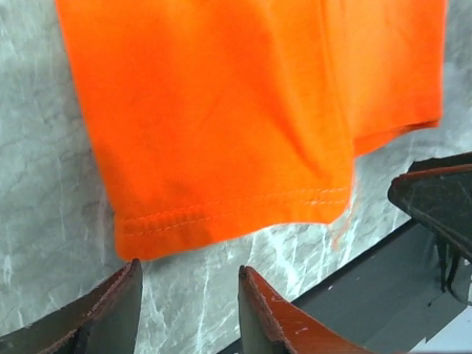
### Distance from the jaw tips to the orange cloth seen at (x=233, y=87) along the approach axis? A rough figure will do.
7 cm

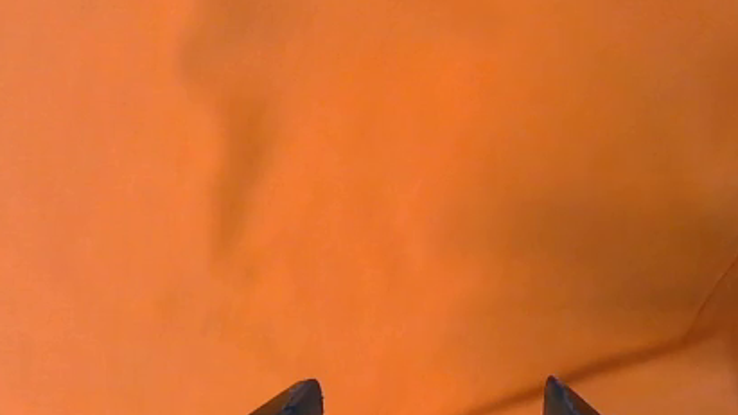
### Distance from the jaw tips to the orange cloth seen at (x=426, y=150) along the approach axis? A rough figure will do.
8 cm

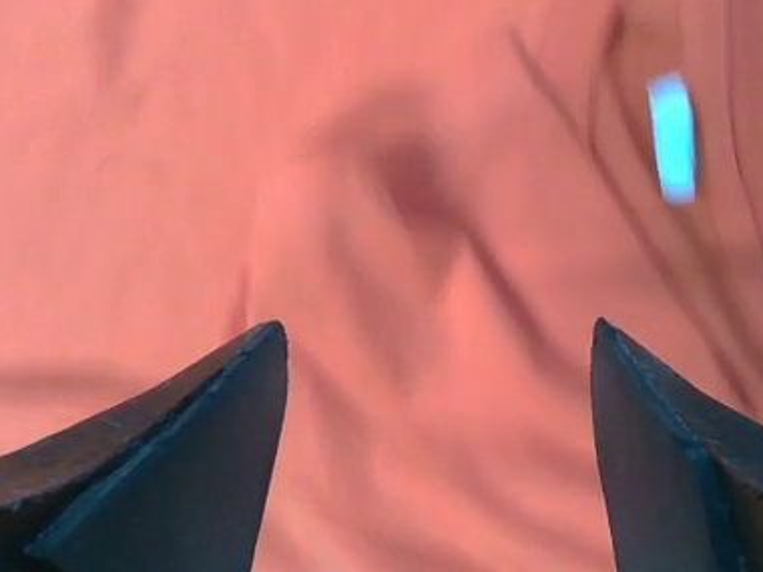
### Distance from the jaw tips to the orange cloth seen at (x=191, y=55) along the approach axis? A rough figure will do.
12 cm

